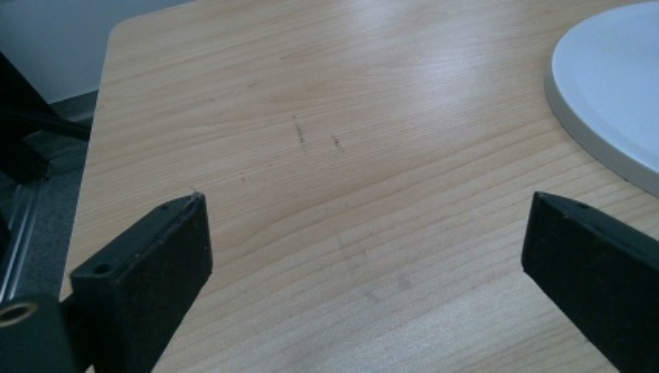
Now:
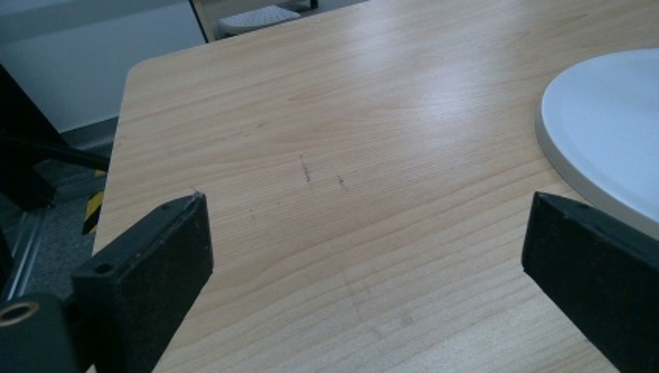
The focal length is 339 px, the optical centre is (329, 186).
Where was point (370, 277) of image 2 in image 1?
[366, 240]
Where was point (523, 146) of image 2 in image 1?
[530, 105]
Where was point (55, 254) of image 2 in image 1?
[51, 226]
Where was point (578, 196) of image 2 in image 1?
[588, 156]
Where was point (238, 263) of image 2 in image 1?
[228, 227]
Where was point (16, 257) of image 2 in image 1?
[13, 229]
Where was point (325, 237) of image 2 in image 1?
[319, 199]
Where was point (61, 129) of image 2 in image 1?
[51, 100]
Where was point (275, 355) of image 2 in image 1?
[266, 319]
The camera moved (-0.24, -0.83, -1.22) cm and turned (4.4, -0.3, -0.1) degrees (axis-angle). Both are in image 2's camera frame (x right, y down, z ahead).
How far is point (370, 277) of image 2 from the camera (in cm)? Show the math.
Match in image 1: (366, 240)
Lens distortion: small
Corrected for the turn = (366, 240) rotated by (-4.4, 0.3, 0.1) degrees = (368, 267)
Disparity in y = 267 − 277 = -10 px
Pixels from centre = 267 − 186 = 81 px
Depth = (focal length × move down − pixels from centre × move ahead) / disparity = (339 × (-0.83) − 81 × (-1.22)) / (-10) = (-281.37 − (-98.82)) / (-10) = -182.55 / (-10) = 18.3 cm
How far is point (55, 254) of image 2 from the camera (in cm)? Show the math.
Match in image 1: (51, 226)
Lens distortion: small
Corrected for the turn = (51, 226) rotated by (-4.4, 0.3, 0.1) degrees = (51, 252)
Disparity in x = 51 − 55 = -4 px, too small to triangulate
Estimated depth ≈ 103.5 cm
